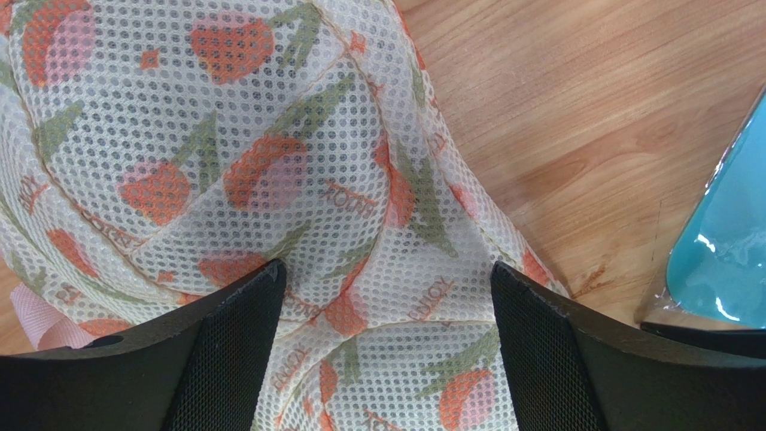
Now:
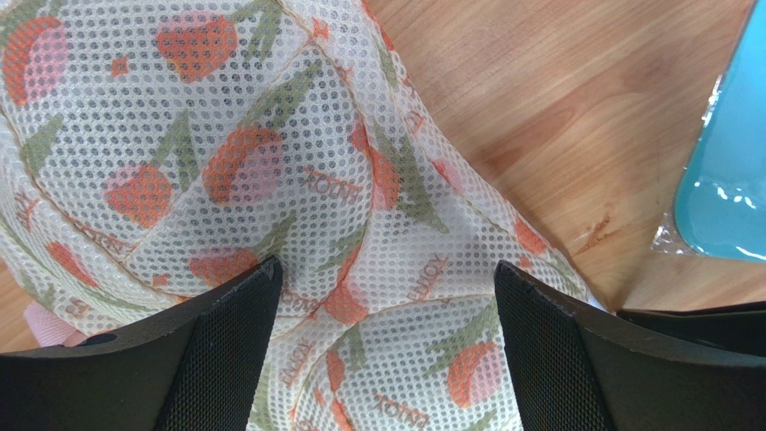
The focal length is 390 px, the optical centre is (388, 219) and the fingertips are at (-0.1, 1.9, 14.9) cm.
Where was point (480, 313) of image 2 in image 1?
[478, 340]
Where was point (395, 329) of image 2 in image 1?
[393, 347]
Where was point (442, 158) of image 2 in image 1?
[460, 184]
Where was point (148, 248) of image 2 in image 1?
[158, 244]
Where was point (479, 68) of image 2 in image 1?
[501, 111]
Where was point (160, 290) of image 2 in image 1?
[164, 286]
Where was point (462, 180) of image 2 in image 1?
[478, 207]
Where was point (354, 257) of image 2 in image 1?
[360, 268]
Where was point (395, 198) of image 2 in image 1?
[408, 217]
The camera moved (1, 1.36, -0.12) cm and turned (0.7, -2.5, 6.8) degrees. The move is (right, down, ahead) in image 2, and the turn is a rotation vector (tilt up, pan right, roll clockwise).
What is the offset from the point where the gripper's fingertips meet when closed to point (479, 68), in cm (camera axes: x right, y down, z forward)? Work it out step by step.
Same point in image 1: (501, 111)
Lens distortion: small
With the camera's turn undone = (501, 111) rotated by (-0.7, 2.5, -6.8) degrees = (506, 101)
Disparity in y = 101 − 68 = 33 px
Pixels from centre = 101 − 219 = -118 px
Depth = (focal length × move down − pixels from centre × move ahead) / disparity = (390 × 1.36 − (-118) × (-0.12)) / 33 = (530.4 − 14.16) / 33 = 516.24 / 33 = 15.6 cm
Right of the camera = (x − centre x) × depth / focal length = (479 − 388) × 15.6 / 390 = 3.6 cm
Down from the camera = (y − centre y) × depth / focal length = (68 − 219) × 15.6 / 390 = -6.0 cm
From the fingertips = (right, down, depth) − fingertips = (3.6, -6.0, 15.6) − (-0.1, 1.9, 14.9) = (3.7, -7.9, 0.7) cm
Between the fingers? no
